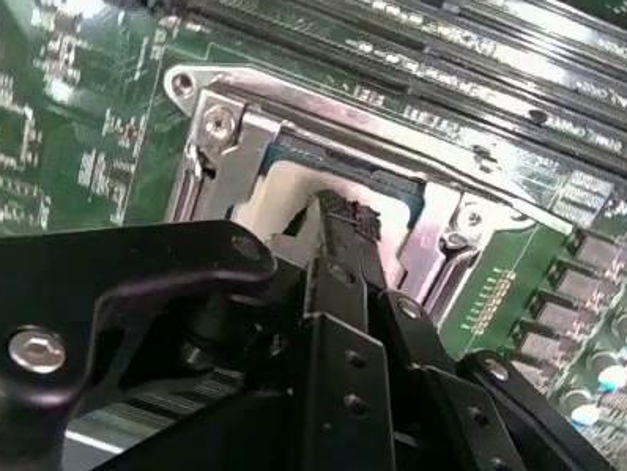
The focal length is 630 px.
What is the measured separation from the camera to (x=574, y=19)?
0.146m

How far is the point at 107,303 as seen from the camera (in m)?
0.082

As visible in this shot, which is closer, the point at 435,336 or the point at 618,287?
the point at 435,336

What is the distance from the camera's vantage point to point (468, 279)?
0.577 feet

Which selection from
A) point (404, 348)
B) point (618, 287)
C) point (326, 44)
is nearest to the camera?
point (404, 348)

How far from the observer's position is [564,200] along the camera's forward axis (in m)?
0.165

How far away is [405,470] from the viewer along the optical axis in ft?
0.280

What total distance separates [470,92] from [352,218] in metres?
0.042

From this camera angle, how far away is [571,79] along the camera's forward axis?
152mm

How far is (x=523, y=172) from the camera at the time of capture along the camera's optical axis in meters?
0.162

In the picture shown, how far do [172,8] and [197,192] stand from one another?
0.045m

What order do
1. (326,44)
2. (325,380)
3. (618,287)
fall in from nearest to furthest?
(325,380) → (326,44) → (618,287)

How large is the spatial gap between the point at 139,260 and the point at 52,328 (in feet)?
0.073

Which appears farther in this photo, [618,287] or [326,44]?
[618,287]

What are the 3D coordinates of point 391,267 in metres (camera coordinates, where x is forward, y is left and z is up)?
(0.175, -0.022, -0.009)

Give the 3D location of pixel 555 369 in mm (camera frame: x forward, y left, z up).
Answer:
(186, -72, -40)

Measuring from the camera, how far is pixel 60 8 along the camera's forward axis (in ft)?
0.509

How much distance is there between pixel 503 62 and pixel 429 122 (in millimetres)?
22

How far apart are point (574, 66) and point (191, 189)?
9.8 cm

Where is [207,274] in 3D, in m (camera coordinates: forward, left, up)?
(0.099, 0.017, -0.006)

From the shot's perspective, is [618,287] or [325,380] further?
[618,287]

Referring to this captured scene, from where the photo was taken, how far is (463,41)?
150 millimetres

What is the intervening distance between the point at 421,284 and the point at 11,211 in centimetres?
11.8
